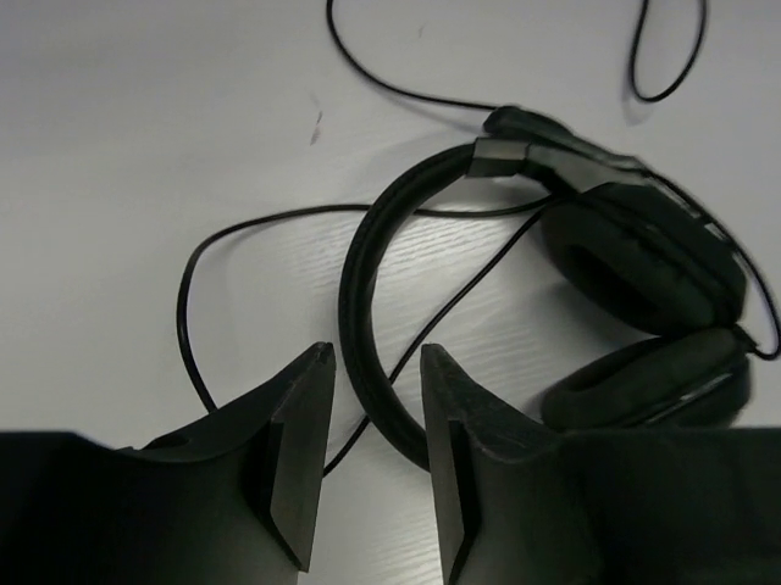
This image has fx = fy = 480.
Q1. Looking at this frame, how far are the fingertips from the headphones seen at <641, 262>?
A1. Close to 11.4 cm.

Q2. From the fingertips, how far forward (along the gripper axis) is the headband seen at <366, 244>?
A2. Looks like 6.9 cm.

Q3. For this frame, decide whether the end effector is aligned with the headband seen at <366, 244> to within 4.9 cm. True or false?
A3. true

